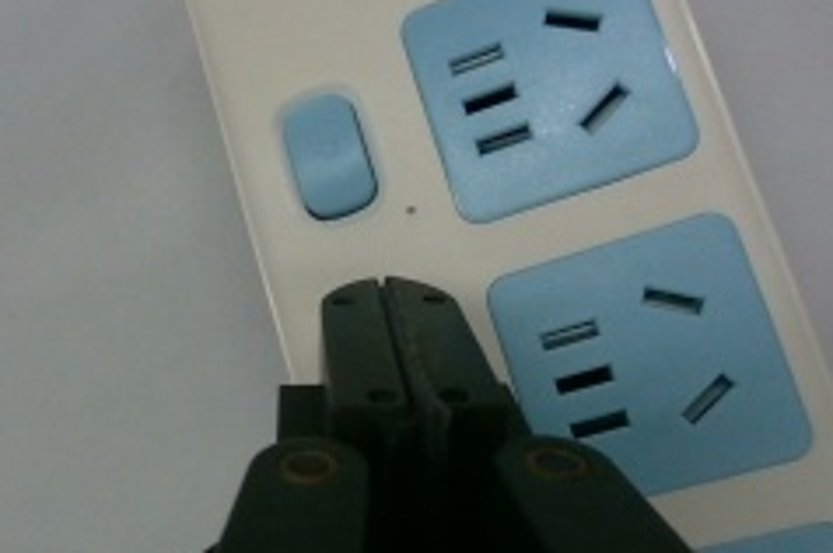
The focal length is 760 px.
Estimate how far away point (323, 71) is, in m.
0.116
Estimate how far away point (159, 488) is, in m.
0.148
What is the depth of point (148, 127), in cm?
15.6
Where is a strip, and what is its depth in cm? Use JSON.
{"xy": [491, 169], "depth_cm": 10.9}
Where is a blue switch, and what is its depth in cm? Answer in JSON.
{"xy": [327, 155], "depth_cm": 11.4}
